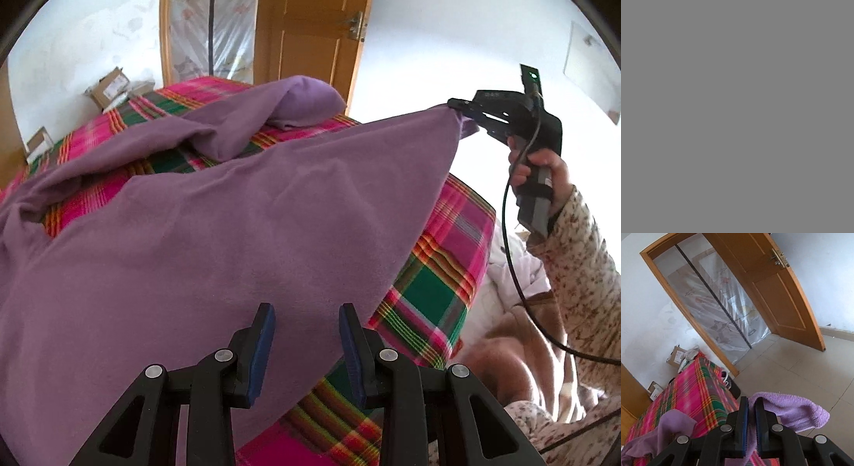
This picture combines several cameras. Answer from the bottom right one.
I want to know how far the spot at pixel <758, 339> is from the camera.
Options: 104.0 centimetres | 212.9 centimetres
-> 212.9 centimetres
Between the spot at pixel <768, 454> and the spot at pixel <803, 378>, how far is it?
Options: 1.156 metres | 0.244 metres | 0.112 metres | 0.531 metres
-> 1.156 metres
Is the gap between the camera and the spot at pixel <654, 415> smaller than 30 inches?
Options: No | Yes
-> Yes
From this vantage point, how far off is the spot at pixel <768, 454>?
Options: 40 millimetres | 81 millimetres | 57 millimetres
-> 57 millimetres
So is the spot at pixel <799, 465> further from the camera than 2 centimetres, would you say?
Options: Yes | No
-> Yes
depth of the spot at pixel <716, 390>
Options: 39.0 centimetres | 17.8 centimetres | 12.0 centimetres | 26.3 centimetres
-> 39.0 centimetres
